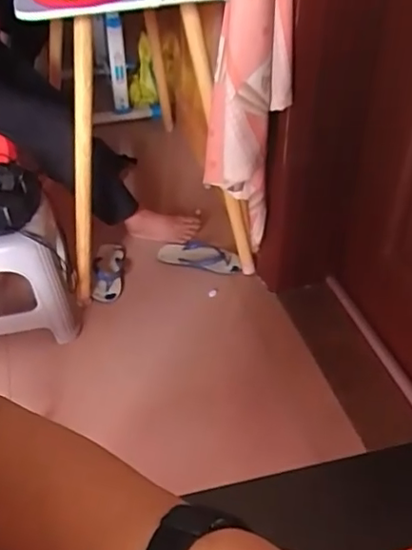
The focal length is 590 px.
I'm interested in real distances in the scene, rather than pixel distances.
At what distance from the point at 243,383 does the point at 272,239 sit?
0.431 metres

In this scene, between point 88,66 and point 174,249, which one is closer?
point 88,66

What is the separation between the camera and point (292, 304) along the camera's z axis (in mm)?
1580

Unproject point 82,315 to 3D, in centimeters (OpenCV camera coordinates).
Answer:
(-33.0, 10.8, 155.9)

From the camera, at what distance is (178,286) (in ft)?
5.453

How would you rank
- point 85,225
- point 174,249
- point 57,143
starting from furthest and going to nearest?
point 174,249 > point 85,225 > point 57,143

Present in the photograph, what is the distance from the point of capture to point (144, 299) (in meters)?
1.631

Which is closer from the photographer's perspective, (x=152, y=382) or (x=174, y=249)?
(x=152, y=382)

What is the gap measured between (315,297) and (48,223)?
2.292 feet

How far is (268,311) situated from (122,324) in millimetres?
391

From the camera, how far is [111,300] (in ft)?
5.218

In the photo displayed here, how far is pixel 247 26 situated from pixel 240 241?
648 millimetres

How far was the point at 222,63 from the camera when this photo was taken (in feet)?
4.082

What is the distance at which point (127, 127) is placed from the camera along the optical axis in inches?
91.96

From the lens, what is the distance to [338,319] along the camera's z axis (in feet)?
4.869

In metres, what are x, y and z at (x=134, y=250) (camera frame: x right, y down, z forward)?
(-0.211, -0.071, 1.737)

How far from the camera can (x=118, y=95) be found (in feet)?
7.838

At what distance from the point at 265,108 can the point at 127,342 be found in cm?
67.7

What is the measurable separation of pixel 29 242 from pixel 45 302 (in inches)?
6.63

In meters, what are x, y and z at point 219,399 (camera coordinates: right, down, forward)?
(0.031, 0.303, 1.436)

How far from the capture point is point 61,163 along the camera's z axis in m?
1.463

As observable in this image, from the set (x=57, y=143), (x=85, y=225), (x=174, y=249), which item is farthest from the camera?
(x=174, y=249)
